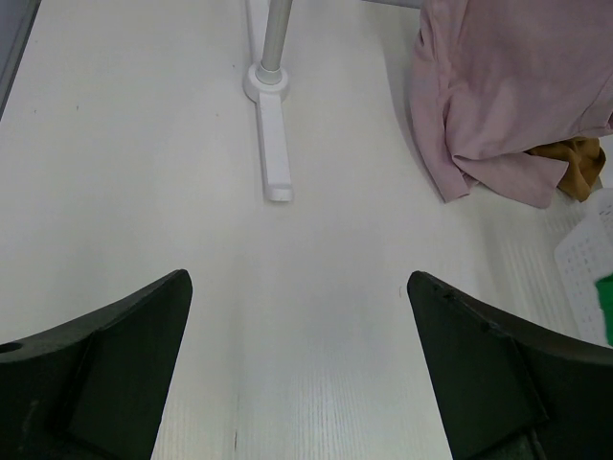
With 100 millimetres more along my pointing direction, would I still be short of the white basket at <584, 254>? Reply YES or NO. YES
Relative to the hand, does the white basket at <584, 254> fall on the left or right? For the white basket at <584, 254>, it's right.
